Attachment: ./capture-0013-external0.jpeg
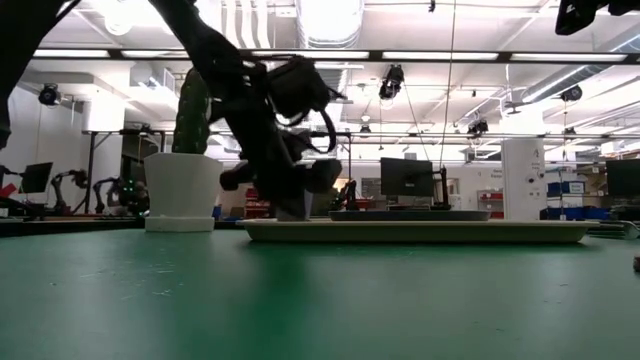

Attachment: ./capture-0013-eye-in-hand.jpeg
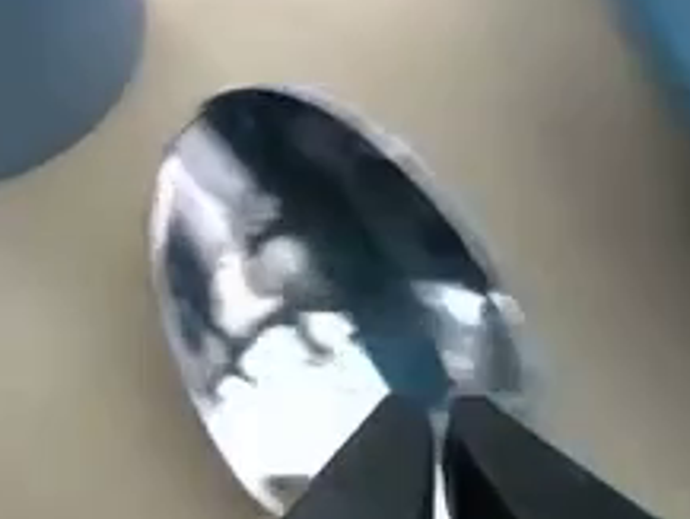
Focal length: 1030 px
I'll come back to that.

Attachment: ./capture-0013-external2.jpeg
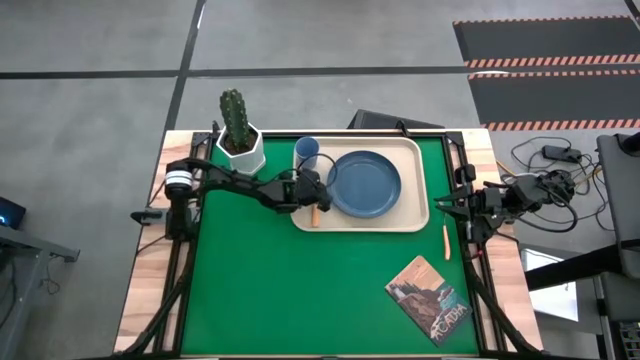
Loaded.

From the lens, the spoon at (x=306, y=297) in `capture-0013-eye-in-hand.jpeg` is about 132 mm away.
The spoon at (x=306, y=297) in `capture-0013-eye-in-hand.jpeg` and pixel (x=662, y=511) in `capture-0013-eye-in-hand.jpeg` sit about 54 mm from each other.
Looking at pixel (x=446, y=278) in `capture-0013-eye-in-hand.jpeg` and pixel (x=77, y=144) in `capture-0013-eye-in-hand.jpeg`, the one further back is pixel (x=77, y=144) in `capture-0013-eye-in-hand.jpeg`.
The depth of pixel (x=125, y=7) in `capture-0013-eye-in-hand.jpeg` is 146 mm.
